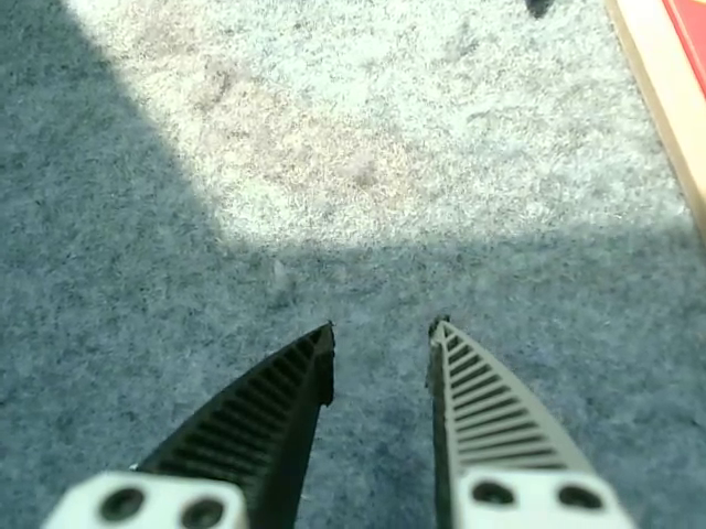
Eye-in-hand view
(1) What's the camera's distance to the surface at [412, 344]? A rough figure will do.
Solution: 15 cm
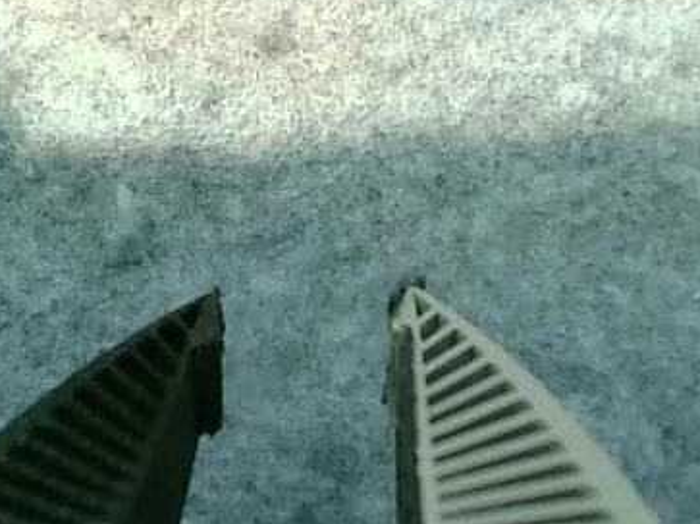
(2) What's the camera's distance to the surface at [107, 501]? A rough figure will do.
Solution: 9 cm
